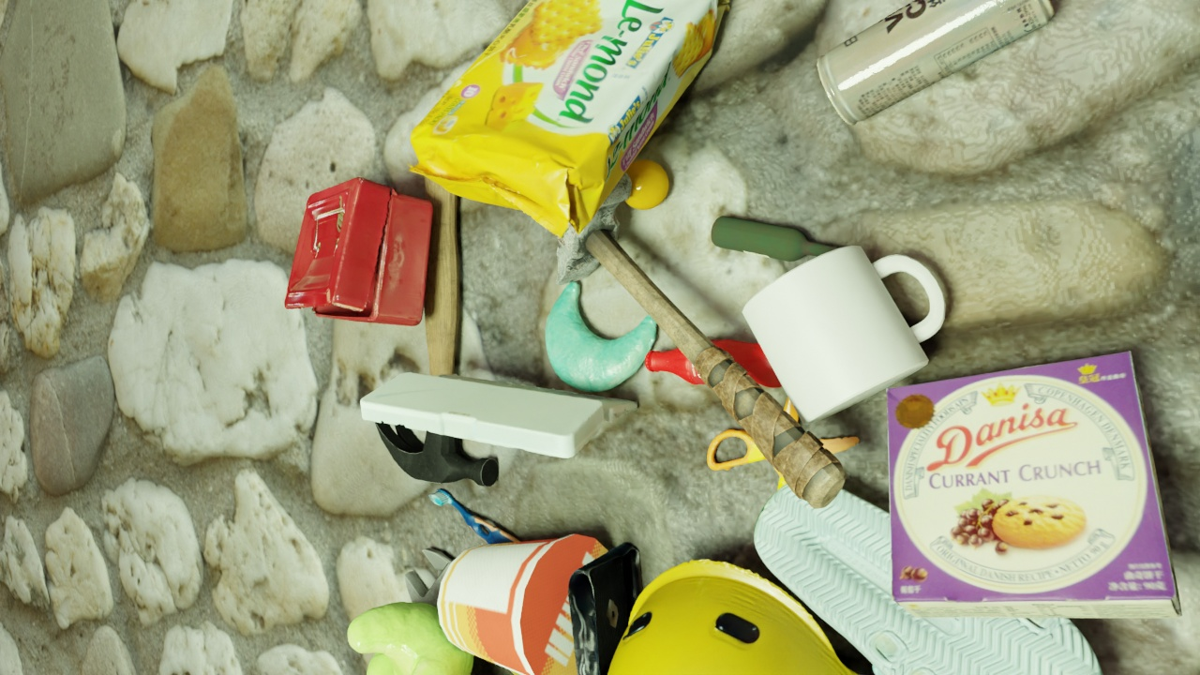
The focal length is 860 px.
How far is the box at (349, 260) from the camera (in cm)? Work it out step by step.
Endpoints: (295, 252), (430, 251)
True size ≈ 13.1 cm
Apparent size = √((430 − 295)² + (252 − 251)²) = 135 px
Depth = focal length × true size / apparent size = 860 × 13.1 / 135 = 83.5 cm
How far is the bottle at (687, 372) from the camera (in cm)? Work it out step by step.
Endpoints: (644, 361), (771, 366)
True size ≈ 9.9 cm
Apparent size = √((771 − 644)² + (366 − 361)²) = 127 px
Depth = focal length × true size / apparent size = 860 × 9.9 / 127 = 67.0 cm
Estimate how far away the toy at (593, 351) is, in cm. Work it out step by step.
Endpoints: (546, 317), (642, 366)
True size ≈ 9.3 cm
Apparent size = √((642 − 546)² + (366 − 317)²) = 108 px
Depth = focal length × true size / apparent size = 860 × 9.3 / 108 = 74.1 cm
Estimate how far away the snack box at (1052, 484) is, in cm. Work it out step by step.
Endpoints: (889, 489), (1158, 487)
True size ≈ 16.2 cm
Apparent size = √((1158 − 889)² + (489 − 487)²) = 269 px
Depth = focal length × true size / apparent size = 860 × 16.2 / 269 = 51.8 cm
